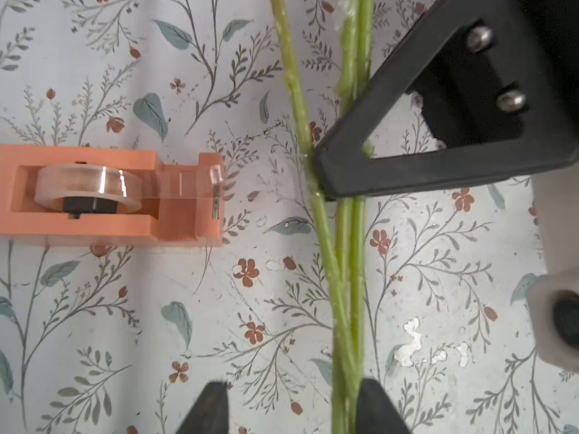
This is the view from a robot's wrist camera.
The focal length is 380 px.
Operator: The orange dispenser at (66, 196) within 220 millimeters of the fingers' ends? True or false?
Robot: true
